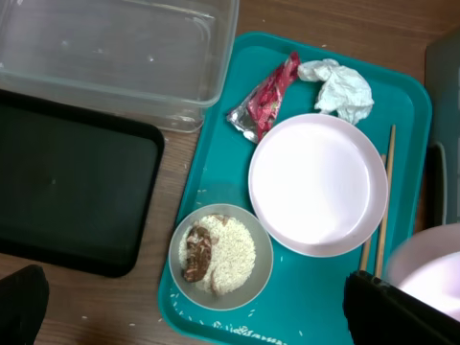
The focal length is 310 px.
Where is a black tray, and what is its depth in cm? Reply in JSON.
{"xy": [34, 186], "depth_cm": 39.4}
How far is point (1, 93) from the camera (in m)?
0.386
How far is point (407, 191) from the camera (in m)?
0.424
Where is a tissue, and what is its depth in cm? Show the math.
Position in the image: (344, 96)
Opposite edges: (298, 71), (371, 107)
Span in the image = √((371 − 298)² + (107 − 71)²) = 81 px
Actual span ≈ 10.6 cm
Depth = focal length × actual span / span in the image = 310 × 10.6 / 81 = 40.6 cm
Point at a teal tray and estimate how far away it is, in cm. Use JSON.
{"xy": [293, 315], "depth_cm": 39.4}
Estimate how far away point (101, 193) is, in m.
0.399
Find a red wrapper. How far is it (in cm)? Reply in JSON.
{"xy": [261, 104], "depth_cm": 40.7}
